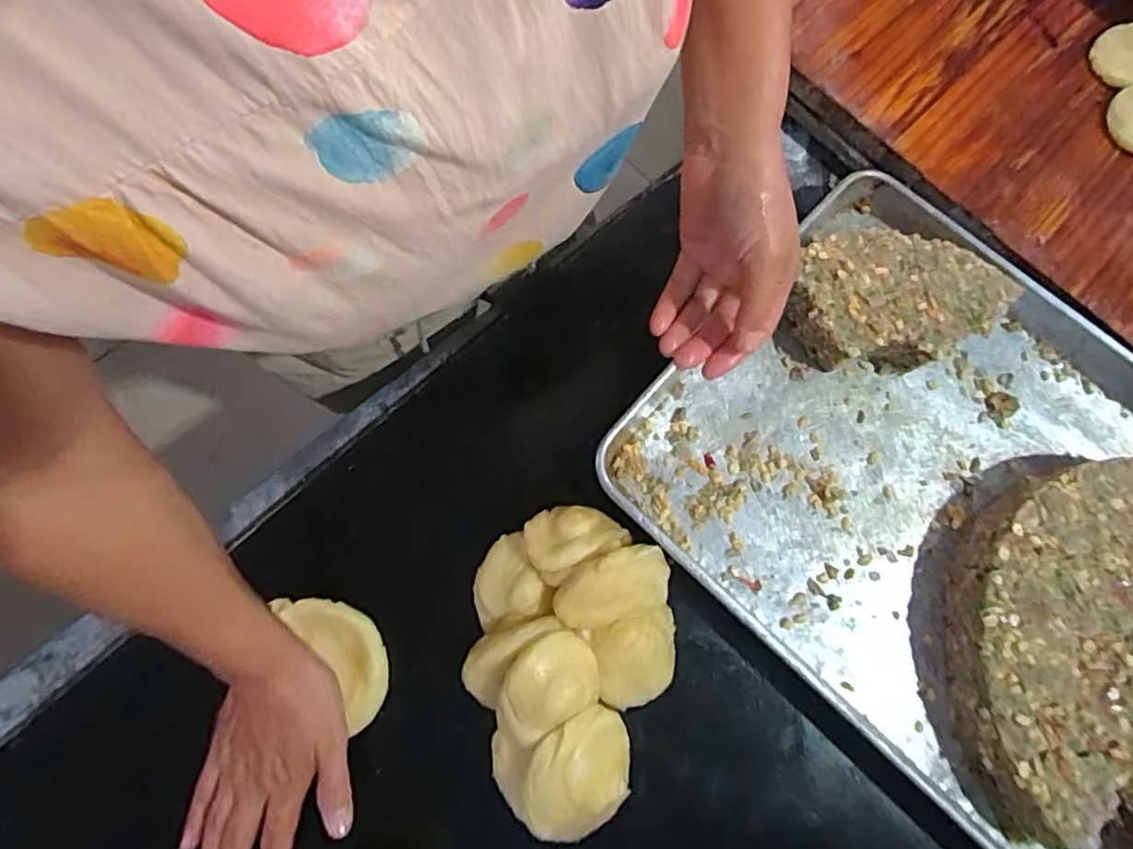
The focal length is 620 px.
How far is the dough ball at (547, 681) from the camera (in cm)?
45.2
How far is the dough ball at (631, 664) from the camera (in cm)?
48.0
